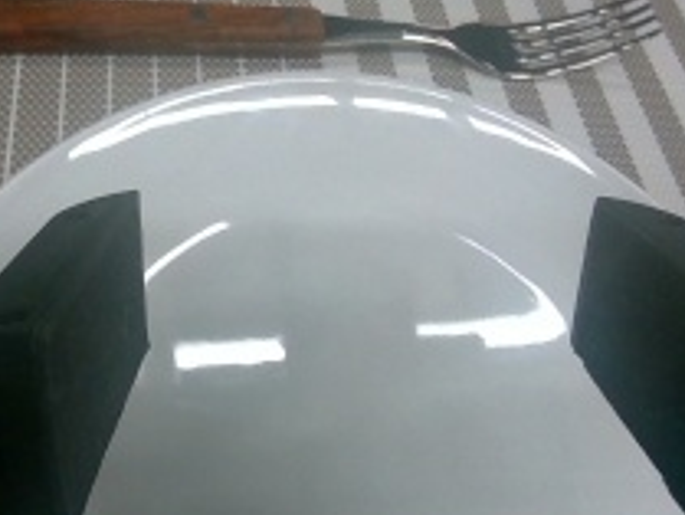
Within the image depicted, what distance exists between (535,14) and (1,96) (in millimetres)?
174

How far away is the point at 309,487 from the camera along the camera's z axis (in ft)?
0.504

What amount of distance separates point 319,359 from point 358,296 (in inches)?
0.75

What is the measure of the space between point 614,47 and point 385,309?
0.442ft

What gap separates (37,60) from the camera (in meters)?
0.198

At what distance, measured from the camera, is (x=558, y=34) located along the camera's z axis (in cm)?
24.1

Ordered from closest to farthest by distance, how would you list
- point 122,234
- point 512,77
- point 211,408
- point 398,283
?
point 122,234
point 211,408
point 398,283
point 512,77

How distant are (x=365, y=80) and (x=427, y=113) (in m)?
0.019

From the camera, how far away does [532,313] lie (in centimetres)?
18.2

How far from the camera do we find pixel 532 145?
189mm

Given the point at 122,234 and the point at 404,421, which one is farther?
the point at 404,421

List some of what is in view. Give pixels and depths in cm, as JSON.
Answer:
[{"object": "fork", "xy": [326, 27], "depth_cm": 21.4}]

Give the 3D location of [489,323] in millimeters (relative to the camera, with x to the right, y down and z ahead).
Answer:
(36, 16, 179)

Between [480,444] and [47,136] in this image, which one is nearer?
[480,444]

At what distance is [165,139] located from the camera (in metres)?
0.173

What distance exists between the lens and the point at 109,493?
146 millimetres

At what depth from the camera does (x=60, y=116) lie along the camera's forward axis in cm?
19.0

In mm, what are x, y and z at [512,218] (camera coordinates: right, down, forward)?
(44, -10, 189)
